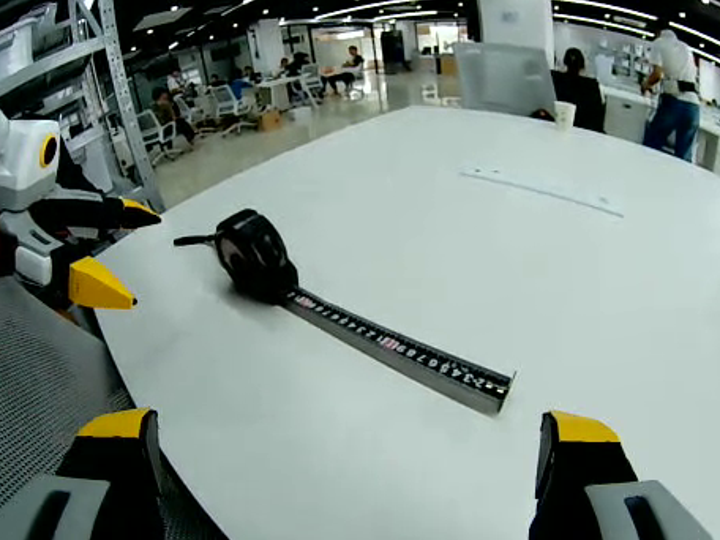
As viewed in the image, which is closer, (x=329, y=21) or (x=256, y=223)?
(x=256, y=223)

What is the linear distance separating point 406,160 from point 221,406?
21.46 inches

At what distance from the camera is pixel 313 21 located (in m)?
4.396

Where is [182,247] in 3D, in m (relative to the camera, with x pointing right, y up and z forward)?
(-0.265, 0.031, 0.450)

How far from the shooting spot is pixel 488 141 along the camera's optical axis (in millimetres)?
705

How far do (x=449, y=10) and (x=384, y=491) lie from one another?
6137 millimetres

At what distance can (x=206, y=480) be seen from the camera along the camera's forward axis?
7.26 inches

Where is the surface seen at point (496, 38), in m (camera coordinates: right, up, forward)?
(2.056, 3.366, 3.762)

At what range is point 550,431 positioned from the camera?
0.086 metres

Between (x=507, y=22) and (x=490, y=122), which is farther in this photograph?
(x=507, y=22)

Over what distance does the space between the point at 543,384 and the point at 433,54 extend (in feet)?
18.719

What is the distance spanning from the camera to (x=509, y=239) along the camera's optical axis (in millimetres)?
380

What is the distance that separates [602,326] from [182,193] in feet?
10.121

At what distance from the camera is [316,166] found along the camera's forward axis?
25.12 inches

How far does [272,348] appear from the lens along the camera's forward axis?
28.5cm

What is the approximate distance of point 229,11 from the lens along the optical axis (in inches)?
153.23

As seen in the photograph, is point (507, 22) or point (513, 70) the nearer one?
point (513, 70)

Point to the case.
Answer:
(255,253)
